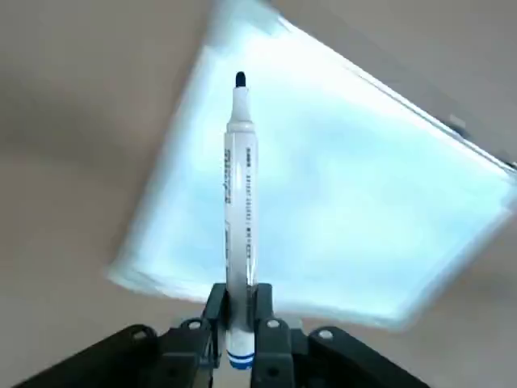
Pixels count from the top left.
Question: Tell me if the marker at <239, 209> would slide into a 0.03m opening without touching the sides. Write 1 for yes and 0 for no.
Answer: 1

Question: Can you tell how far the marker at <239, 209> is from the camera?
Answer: around 0.138m

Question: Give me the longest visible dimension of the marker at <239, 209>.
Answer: around 0.136m

